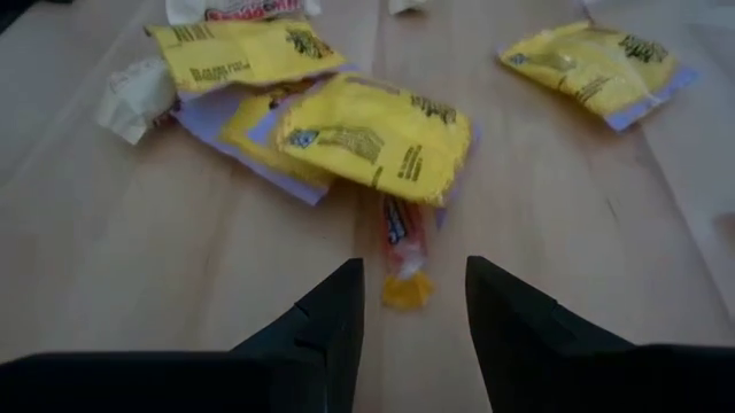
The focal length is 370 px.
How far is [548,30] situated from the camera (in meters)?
0.221

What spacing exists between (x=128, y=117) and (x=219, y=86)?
0.038 metres

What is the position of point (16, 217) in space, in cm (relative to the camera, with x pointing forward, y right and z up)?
(13.7, -13.1, -0.3)

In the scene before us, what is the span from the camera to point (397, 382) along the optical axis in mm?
114

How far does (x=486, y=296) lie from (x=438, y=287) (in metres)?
0.049

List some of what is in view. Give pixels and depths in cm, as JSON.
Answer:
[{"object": "yellow packet", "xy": [370, 135], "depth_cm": 13.7}]

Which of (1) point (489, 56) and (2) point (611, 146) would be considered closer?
(2) point (611, 146)

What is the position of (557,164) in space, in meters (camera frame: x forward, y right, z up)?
(0.168, 0.084, 0.020)

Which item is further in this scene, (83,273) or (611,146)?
(611,146)

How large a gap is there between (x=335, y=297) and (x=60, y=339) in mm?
99

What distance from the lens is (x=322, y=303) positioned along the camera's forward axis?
76mm

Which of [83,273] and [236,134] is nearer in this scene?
[83,273]

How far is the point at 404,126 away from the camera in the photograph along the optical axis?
0.146 metres

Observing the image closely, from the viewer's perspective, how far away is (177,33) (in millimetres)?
166

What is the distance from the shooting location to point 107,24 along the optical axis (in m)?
0.204

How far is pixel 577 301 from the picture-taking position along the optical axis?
13.3 cm

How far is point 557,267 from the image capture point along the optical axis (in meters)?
0.140

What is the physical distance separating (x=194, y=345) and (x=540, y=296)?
0.102 metres
